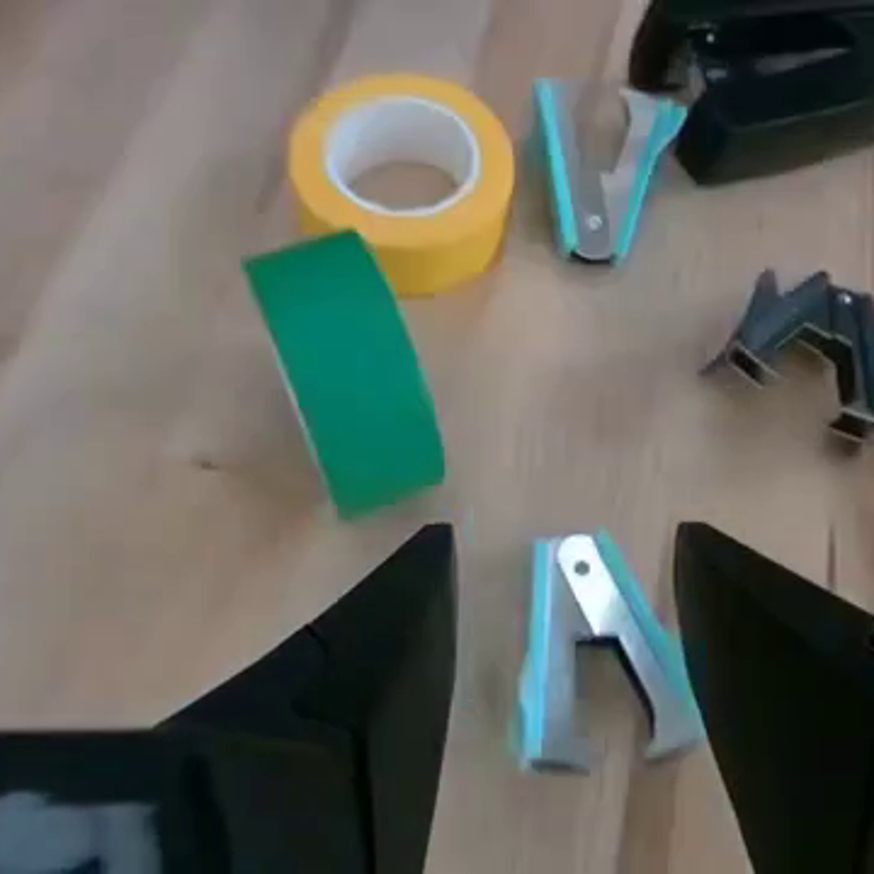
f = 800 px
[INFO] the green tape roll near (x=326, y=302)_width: 1.0 inches
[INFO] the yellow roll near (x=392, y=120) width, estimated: 2.3 inches
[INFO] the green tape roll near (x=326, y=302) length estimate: 2.2 inches
